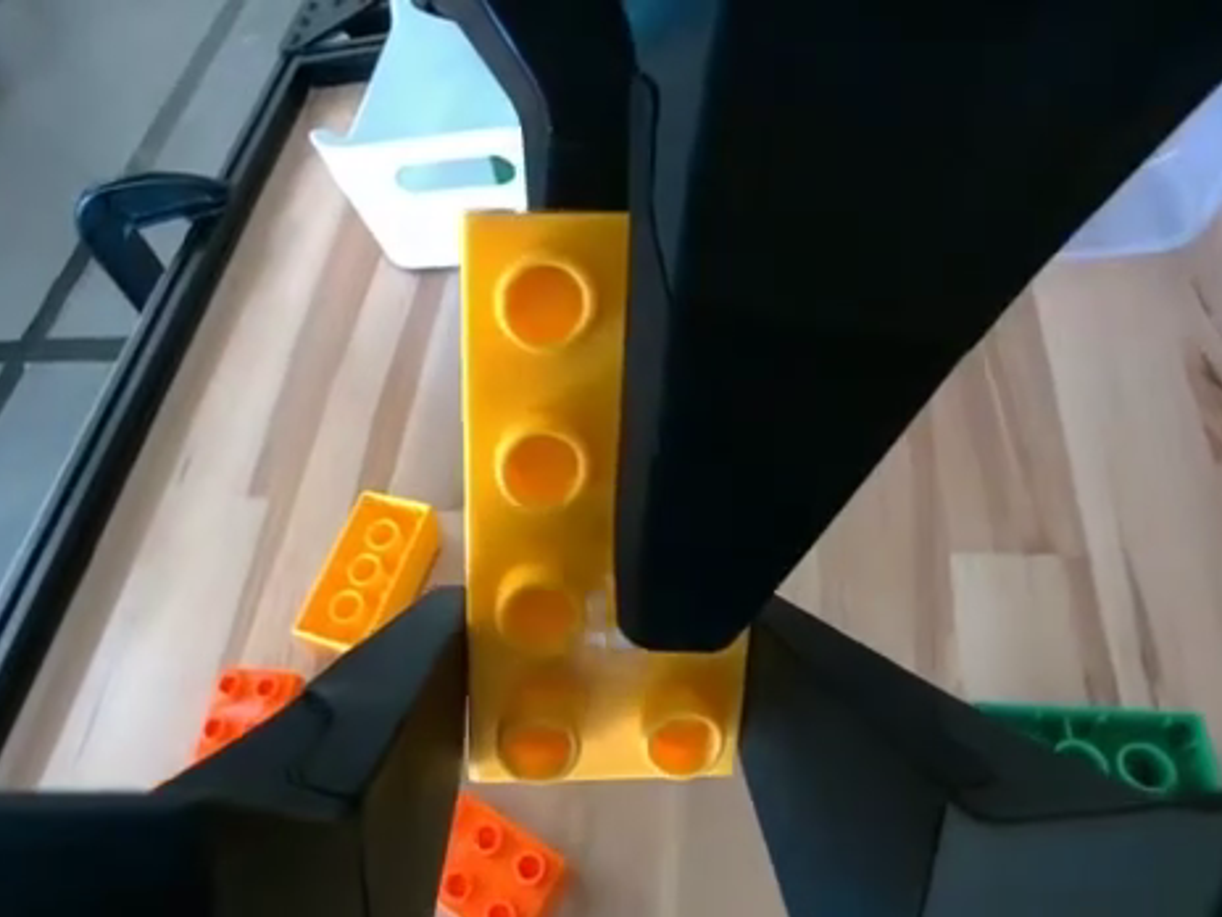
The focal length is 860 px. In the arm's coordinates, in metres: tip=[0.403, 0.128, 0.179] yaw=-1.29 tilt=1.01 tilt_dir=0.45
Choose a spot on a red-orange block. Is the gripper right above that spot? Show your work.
Red-orange block: pixel (506, 870)
Going straight down, the gripper lands at: (605, 631)
Gap right in the picture ≈ -0.062 m
Gap up in the picture ≈ 0.009 m, ignoring height (the point only appears below the landing spot because of the viewpoint)
Picture right, in the arm's axes = (cos(yaw), sin(yaw)) = (cos(-1.29), sin(-1.29)) = (0.277, -0.961)
Picture up, in the arm's axes = (-sin(yaw), cos(yaw)) = (0.961, 0.277)
Move = gap right * picture right + gap up * picture up = -0.062 * (0.277, -0.961) + 0.009 * (0.961, 0.277) = (-0.009, 0.062) m
New position = tip + move = (0.403, 0.128) + (-0.009, 0.062) = (0.394, 0.190) m
Length of the move = sqrt((-0.009)^2 + 0.062^2) = 0.063 m
Lined up (within 0.02 m)? 0.063 >= 0.02, so no
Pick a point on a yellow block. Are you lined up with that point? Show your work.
Yellow block: pixel (593, 710)
Going straight down, the gripper lands at: (605, 631)
Gap right in the picture ≈ -0.001 m
Gap up in the picture ≈ -0.012 m
Picture right, in the arm's axes = (cos(yaw), sin(yaw)) = (cos(-1.29), sin(-1.29)) = (0.277, -0.961)
Picture up, in the arm's axes = (-sin(yaw), cos(yaw)) = (0.961, 0.277)
Move = gap right * picture right + gap up * picture up = -0.001 * (0.277, -0.961) + (-0.012) * (0.961, 0.277) = (-0.012, -0.002) m
New position = tip + move = (0.403, 0.128) + (-0.012, -0.002) = (0.391, 0.126) m
Length of the move = sqrt((-0.012)^2 + (-0.002)^2) = 0.012 m
Lined up (within 0.02 m)? 0.012 < 0.02, so yes
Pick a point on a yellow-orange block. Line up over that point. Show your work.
Yellow-orange block: pixel (377, 565)
Going straight down, the gripper lands at: (605, 631)
Gap right in the picture ≈ -0.113 m
Gap up in the picture ≈ 0.120 m
Picture right, in the arm's axes = (cos(yaw), sin(yaw)) = (cos(-1.29), sin(-1.29)) = (0.277, -0.961)
Picture up, in the arm's axes = (-sin(yaw), cos(yaw)) = (0.961, 0.277)
Move = gap right * picture right + gap up * picture up = -0.113 * (0.277, -0.961) + 0.120 * (0.961, 0.277) = (0.084, 0.142) m
New position = tip + move = (0.403, 0.128) + (0.084, 0.142) = (0.487, 0.270) m
Length of the move = sqrt(0.084^2 + 0.142^2) = 0.165 m
Already lined up (within 0.02 m)? 0.165 >= 0.02, so no
